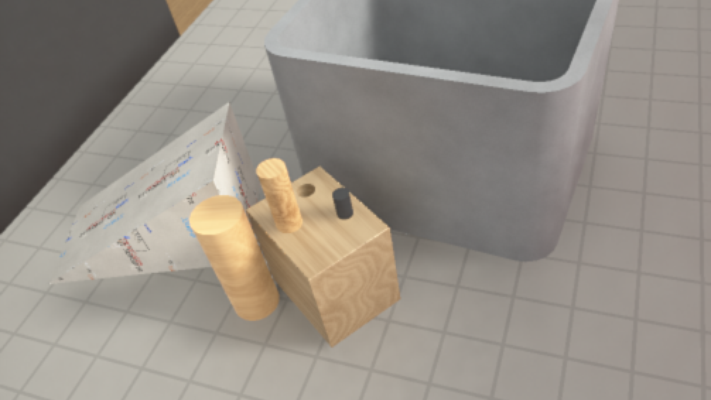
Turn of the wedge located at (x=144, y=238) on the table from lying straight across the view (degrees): 1°
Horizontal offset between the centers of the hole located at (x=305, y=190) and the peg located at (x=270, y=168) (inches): 1.1 inches
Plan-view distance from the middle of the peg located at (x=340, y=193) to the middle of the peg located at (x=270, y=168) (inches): 1.4 inches
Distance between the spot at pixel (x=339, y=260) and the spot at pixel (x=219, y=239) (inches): 2.8 inches
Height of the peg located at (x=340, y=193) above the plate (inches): 0.7 inches
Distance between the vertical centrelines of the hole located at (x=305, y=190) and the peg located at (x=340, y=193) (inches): 1.4 inches
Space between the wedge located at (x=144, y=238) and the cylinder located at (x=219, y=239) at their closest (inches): 0.8 inches
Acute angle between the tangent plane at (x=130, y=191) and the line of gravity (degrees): 62°
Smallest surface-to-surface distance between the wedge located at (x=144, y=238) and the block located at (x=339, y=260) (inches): 1.0 inches
